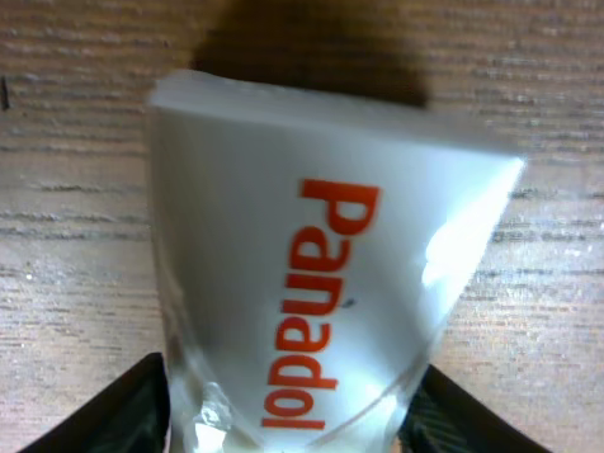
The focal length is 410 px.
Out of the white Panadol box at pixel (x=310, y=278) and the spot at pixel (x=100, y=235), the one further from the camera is the spot at pixel (x=100, y=235).
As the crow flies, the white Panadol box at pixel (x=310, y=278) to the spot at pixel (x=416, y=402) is 4 centimetres.
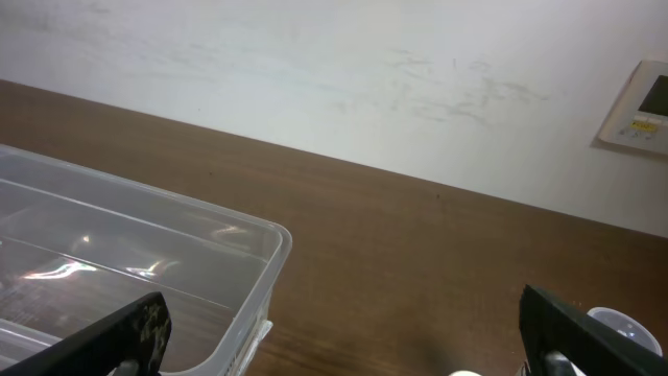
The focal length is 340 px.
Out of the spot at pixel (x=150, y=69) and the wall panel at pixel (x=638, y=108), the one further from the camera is the spot at pixel (x=150, y=69).
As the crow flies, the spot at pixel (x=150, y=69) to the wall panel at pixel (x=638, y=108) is 82 centimetres.
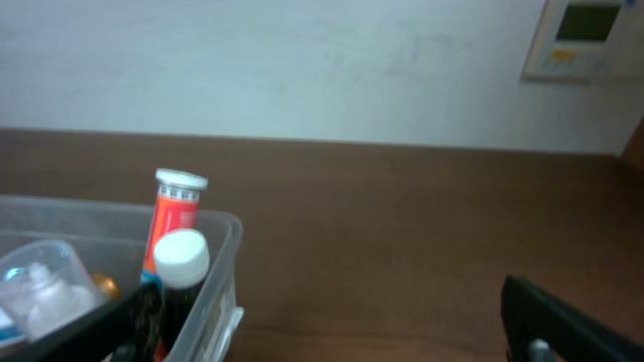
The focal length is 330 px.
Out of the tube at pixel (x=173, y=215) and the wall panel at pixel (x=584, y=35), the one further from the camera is the wall panel.
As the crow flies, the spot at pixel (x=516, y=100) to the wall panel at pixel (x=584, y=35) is 13 centimetres.
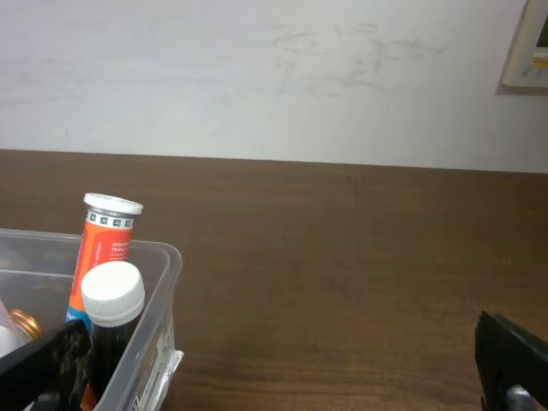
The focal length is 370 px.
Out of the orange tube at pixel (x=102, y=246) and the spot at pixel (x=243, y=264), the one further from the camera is the spot at pixel (x=243, y=264).
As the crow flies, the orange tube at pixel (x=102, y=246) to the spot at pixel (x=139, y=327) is 6 centimetres.
